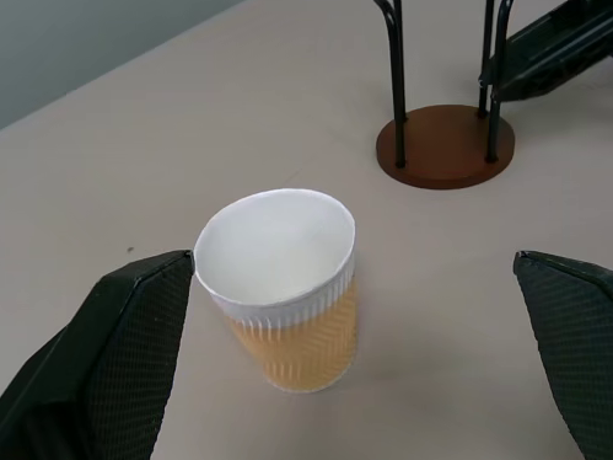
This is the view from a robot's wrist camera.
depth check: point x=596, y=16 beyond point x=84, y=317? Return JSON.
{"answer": true}

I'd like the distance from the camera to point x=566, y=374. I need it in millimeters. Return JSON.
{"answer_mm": 85}

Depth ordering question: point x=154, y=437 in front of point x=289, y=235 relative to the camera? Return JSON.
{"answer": true}

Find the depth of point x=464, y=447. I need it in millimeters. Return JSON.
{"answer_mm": 215}

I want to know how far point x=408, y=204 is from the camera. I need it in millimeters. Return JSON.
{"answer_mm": 343}

